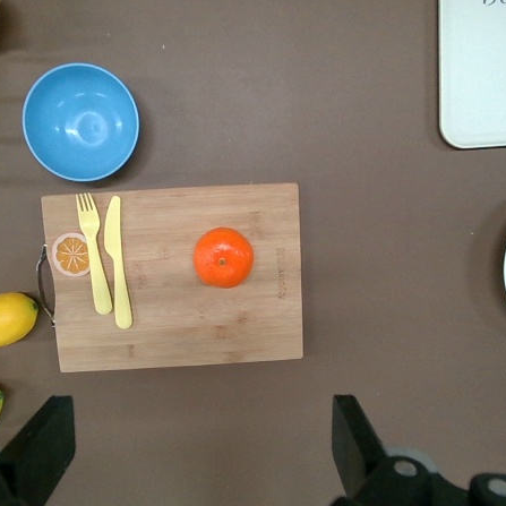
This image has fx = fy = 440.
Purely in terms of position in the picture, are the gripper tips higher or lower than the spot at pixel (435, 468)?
Higher.
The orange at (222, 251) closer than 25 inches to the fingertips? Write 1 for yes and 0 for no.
1
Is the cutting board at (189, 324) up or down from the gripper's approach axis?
Down.
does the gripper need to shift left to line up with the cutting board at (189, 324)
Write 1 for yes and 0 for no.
1
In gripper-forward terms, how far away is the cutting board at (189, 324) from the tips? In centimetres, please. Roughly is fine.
41 centimetres.
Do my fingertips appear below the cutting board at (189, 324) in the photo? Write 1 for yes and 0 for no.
1.
